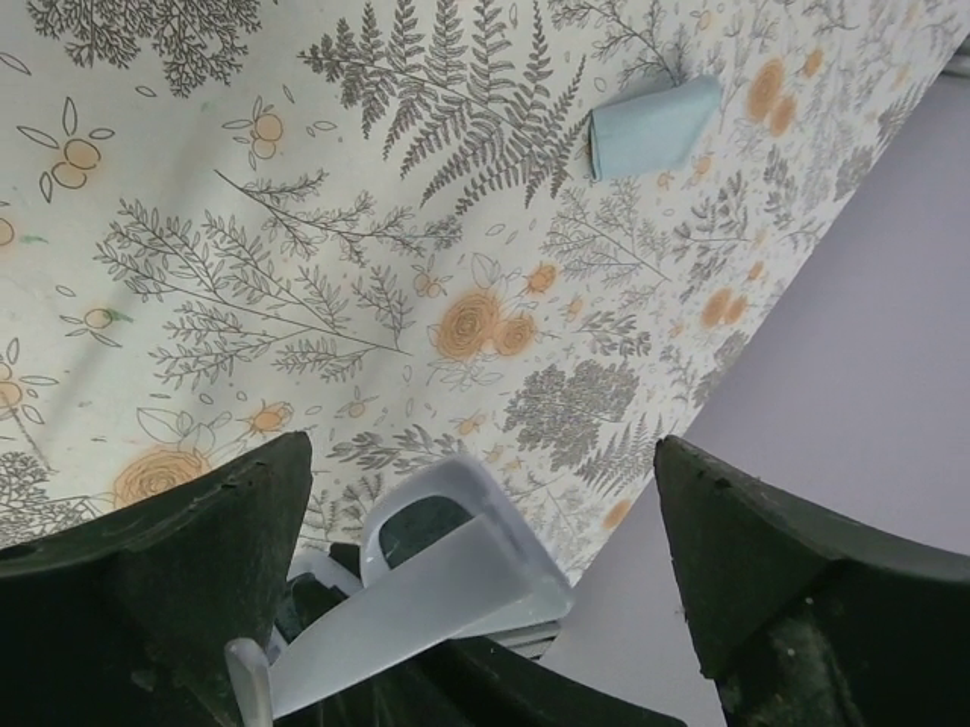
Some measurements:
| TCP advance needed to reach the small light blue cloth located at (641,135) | 0.220 meters |
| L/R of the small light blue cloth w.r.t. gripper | right |
